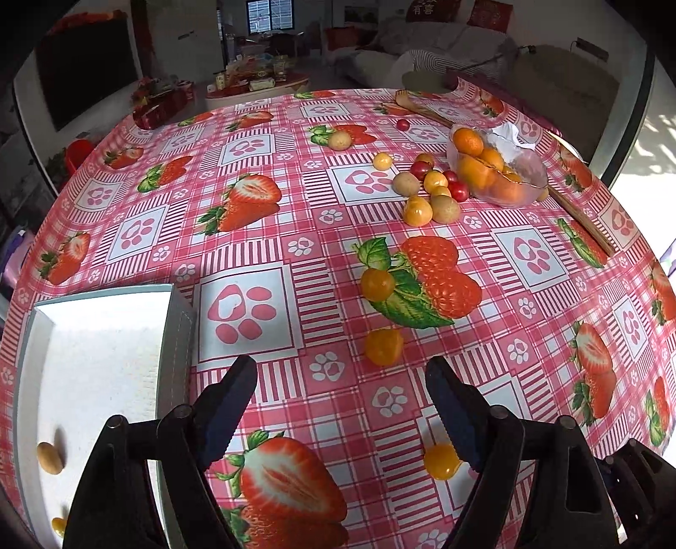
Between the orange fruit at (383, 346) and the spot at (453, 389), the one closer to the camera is the spot at (453, 389).
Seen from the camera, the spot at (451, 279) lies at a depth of 7.1 inches.
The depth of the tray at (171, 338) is 4.7 inches.
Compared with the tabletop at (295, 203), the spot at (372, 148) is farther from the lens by 2.5 inches.
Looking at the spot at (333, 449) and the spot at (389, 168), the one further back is the spot at (389, 168).
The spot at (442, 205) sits 7.6 inches from the camera.
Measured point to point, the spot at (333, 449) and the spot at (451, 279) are 5.5 inches apart.
